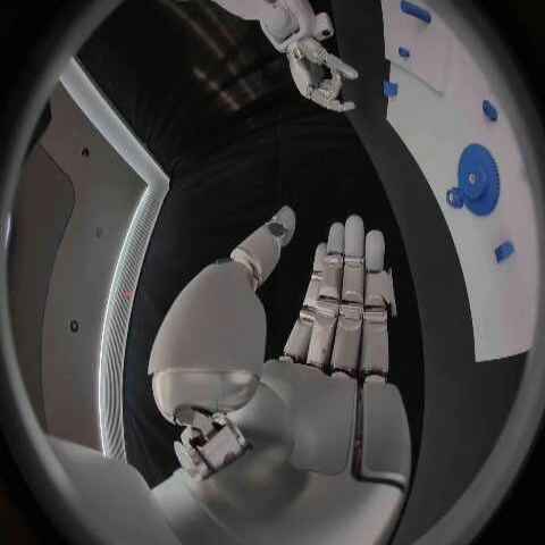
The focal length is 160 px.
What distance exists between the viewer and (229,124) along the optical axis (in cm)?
100.1

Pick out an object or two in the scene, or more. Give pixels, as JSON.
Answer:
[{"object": "task board", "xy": [483, 169]}, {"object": "dark worktop", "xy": [375, 192]}]

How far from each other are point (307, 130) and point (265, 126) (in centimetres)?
36.7

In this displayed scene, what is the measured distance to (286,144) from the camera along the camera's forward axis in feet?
2.872

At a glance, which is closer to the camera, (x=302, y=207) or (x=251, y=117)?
(x=302, y=207)

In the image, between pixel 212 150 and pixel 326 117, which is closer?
pixel 326 117

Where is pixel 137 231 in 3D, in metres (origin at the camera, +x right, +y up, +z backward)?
(-1.187, 0.289, -1.025)

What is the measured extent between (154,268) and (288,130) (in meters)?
1.265

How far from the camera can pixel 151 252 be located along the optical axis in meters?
1.051

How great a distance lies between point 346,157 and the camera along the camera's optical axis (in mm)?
687

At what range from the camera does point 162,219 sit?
1152 millimetres

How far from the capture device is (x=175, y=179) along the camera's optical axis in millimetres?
1336

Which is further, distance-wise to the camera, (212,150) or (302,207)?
(212,150)

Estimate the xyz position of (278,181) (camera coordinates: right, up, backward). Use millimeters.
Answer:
(25, 400, -796)

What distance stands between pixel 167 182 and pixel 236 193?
1052 mm

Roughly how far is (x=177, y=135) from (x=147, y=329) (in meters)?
1.266

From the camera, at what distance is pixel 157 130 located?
0.893 metres

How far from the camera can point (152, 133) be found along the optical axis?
90.3 centimetres
